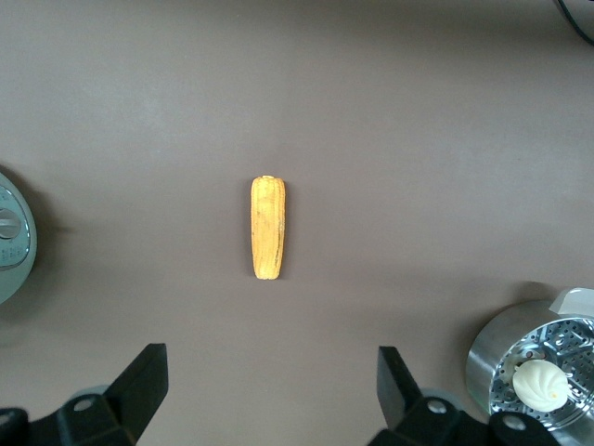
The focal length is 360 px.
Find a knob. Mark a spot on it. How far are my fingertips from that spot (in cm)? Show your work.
Where the fingertips would meet: pixel (275, 355), depth ≈ 16.4 cm
Knob: pixel (9, 218), depth ≈ 48.7 cm
Ahead = object depth - fingertip depth = 48.7 - 16.4 = 32.3 cm
Right of the fingertips ≈ -38.6 cm
Down from the fingertips ≈ -6.7 cm
Total distance = √(ahead² + right² + down²) = √(32.3² + (-38.6)² + (-6.7)²) = 50.8 cm
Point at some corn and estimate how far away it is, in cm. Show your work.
Location: (266, 188)
Edges: (267, 176), (267, 279)
Size in pixels = 279 - 176 = 103 px
Physical size ≈ 15.2 cm
Depth = focal length · physical size / size in pixels = 360 · 15.2 / 103 = 53.1 cm
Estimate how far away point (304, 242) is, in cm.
57.2
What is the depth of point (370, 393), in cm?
60.6
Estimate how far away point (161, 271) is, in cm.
57.7
